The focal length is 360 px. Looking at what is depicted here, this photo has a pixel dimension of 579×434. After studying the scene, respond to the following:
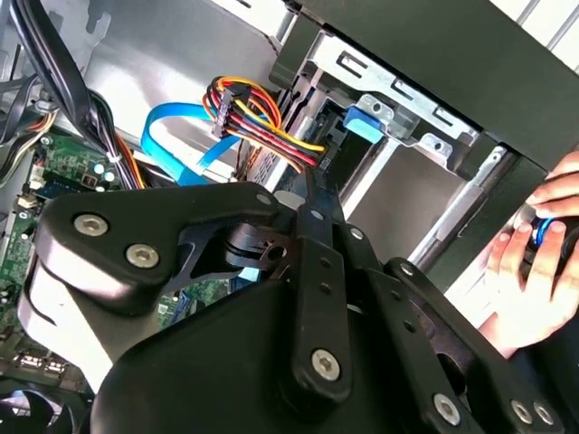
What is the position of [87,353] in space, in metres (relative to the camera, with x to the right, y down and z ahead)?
(-0.039, 0.027, 0.069)

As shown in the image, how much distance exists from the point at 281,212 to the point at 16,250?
309 mm

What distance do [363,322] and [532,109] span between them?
118mm

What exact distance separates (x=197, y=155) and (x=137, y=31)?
0.10 m

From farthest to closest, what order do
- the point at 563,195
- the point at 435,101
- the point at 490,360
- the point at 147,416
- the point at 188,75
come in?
the point at 563,195
the point at 188,75
the point at 435,101
the point at 490,360
the point at 147,416

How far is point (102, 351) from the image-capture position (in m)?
0.07

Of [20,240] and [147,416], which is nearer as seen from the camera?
[147,416]

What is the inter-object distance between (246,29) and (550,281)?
0.37 metres

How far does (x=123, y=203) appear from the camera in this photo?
8.4cm

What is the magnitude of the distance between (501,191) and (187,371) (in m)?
0.15

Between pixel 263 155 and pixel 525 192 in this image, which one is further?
pixel 263 155

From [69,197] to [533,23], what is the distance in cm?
36.5

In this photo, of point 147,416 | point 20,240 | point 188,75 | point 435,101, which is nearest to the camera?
point 147,416

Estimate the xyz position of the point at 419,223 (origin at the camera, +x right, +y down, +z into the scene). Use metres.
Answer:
(0.079, 0.006, 0.217)

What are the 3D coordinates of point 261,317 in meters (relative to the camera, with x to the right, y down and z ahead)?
(-0.006, 0.023, 0.080)

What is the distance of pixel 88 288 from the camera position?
70 millimetres

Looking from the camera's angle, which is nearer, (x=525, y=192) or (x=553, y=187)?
(x=525, y=192)

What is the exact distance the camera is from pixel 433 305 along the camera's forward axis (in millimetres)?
109

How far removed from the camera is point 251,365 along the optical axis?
0.223 ft

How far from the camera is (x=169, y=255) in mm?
77

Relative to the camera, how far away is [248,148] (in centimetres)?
25.9

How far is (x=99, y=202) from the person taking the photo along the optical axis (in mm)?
81

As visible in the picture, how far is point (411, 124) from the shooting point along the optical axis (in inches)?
6.27
